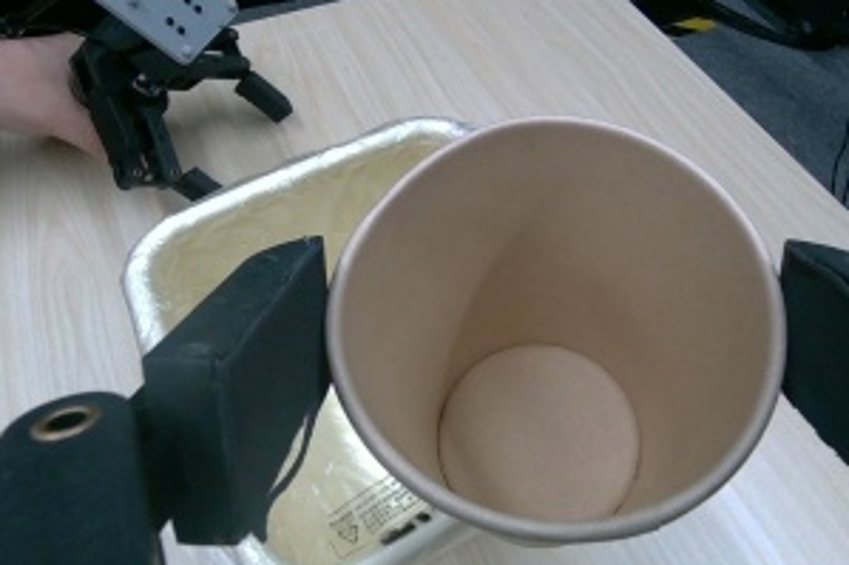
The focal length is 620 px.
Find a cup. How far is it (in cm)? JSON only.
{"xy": [557, 316], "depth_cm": 17.0}
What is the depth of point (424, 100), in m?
0.51
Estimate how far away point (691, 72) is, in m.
0.57
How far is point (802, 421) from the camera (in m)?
0.38
